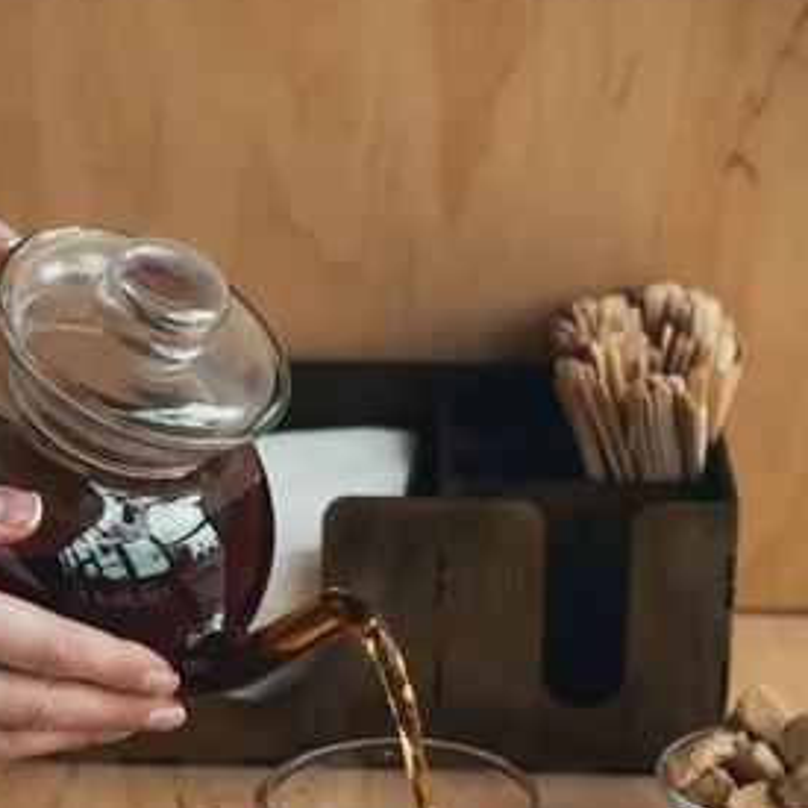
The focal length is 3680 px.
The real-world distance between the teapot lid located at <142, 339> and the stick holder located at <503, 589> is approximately 0.281 m.
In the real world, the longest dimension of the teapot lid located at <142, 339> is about 0.094 m.
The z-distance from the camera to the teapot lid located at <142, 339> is 1.089 m.
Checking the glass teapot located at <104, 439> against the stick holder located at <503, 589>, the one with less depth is the glass teapot.
